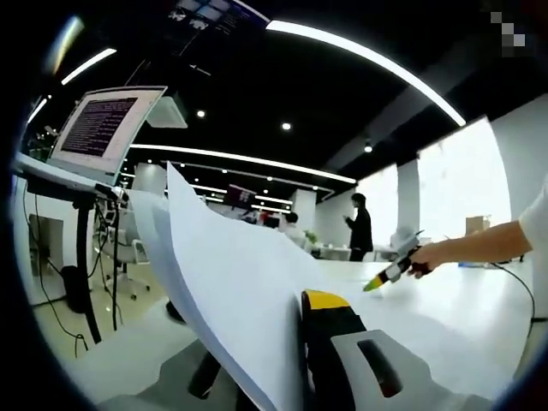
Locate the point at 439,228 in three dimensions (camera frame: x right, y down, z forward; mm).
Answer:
(2328, 342, 2092)

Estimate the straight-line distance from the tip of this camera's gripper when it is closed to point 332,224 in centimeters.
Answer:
533.7

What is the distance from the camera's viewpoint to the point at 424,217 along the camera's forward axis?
246.8 cm

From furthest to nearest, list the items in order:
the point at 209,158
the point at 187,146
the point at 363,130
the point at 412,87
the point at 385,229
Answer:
the point at 209,158 > the point at 187,146 > the point at 385,229 > the point at 363,130 > the point at 412,87

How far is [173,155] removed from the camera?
14.593ft

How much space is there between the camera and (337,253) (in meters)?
3.509

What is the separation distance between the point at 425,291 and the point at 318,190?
5.474m

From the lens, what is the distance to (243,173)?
202.78 inches

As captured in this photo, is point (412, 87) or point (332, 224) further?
point (332, 224)

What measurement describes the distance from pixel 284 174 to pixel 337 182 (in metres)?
1.606

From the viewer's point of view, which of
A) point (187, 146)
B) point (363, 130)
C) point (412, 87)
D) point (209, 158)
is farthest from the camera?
point (209, 158)

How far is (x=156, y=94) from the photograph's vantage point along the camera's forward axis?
0.249 meters

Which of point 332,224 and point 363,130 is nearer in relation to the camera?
point 363,130

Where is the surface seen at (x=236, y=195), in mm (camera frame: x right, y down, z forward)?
(-935, -185, 3034)

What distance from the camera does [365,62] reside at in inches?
62.83

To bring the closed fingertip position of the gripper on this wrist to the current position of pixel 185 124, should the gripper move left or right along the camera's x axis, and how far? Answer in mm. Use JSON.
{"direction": "left", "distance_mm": 1892}

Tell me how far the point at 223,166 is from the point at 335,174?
3208 mm

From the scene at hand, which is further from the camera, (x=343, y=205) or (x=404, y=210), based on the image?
(x=343, y=205)

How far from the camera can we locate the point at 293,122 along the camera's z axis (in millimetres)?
3119

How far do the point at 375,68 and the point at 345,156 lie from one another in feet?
7.733

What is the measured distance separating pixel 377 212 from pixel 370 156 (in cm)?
129.4

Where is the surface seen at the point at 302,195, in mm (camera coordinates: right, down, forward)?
(372, -331, 5601)

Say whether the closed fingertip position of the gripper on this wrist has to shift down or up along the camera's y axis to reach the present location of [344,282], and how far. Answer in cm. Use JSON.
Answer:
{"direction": "down", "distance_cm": 19.5}

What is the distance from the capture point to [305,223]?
5.344 metres

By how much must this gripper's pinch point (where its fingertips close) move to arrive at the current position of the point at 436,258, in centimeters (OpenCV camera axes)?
(37.9, 8.4, 21.5)

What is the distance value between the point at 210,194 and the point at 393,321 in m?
5.723

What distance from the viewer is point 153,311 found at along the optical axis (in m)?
0.143
